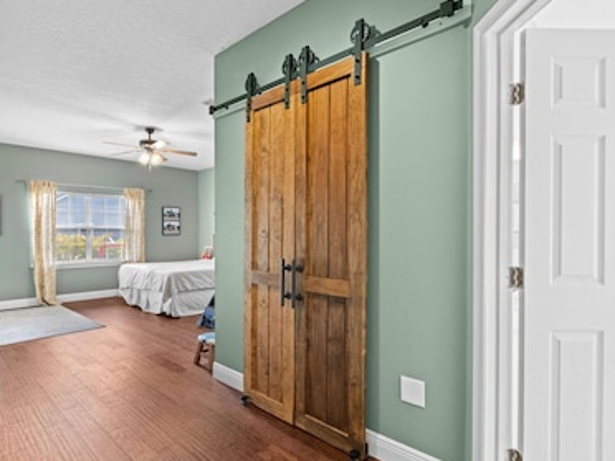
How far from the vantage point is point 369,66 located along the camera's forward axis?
84.5 inches

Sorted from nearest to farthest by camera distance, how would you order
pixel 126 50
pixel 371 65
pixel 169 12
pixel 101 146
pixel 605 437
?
pixel 605 437 < pixel 371 65 < pixel 169 12 < pixel 126 50 < pixel 101 146

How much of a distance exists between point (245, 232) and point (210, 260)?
4907 millimetres

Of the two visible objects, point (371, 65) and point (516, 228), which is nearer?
point (516, 228)

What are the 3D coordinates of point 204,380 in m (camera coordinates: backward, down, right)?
(-3.17, 1.22, -0.86)

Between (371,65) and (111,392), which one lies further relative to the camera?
(111,392)

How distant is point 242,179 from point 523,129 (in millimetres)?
1884

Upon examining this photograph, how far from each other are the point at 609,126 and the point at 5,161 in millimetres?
7430

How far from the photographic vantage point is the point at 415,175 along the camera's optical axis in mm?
1990

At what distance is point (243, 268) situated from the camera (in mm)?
2897

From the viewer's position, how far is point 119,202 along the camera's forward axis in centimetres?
732

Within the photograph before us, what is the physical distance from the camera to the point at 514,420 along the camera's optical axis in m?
1.70

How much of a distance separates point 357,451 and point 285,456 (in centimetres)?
39

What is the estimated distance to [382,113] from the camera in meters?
2.10

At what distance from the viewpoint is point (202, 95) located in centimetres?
407

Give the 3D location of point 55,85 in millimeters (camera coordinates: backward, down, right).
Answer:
(-3669, -1395, -2434)

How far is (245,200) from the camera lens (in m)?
2.79

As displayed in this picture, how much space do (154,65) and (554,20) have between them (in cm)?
284

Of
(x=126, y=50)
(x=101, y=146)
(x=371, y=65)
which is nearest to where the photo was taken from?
(x=371, y=65)

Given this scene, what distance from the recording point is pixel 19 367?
3404 millimetres

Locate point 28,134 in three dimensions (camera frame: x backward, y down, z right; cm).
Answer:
(-546, -138, -402)

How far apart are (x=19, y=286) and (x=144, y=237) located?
7.17 feet

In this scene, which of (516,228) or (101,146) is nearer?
(516,228)
